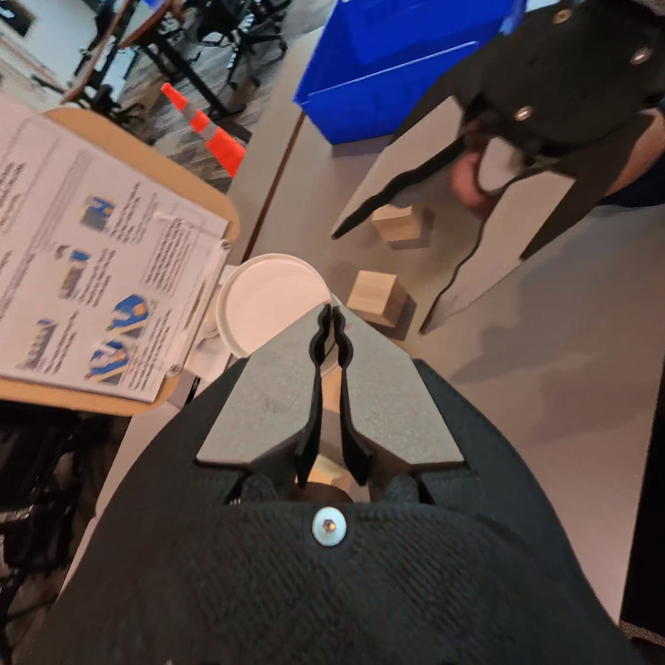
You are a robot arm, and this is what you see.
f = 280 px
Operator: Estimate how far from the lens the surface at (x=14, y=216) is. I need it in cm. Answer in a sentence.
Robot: Measured from the camera, the surface at (x=14, y=216) is 30 centimetres away.
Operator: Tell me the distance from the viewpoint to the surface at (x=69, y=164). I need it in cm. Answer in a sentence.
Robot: From the lens, the surface at (x=69, y=164) is about 32 centimetres away.
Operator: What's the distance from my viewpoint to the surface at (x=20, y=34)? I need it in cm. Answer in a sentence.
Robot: Relative to the camera, the surface at (x=20, y=34) sits at a depth of 429 centimetres.
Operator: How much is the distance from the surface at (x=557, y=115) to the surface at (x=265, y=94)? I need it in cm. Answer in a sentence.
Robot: The surface at (x=557, y=115) and the surface at (x=265, y=94) sit about 303 centimetres from each other.
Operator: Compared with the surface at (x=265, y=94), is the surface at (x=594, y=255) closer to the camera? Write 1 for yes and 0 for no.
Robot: 1
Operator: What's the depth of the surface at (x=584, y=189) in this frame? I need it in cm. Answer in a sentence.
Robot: The distance from the camera to the surface at (x=584, y=189) is 13 centimetres.
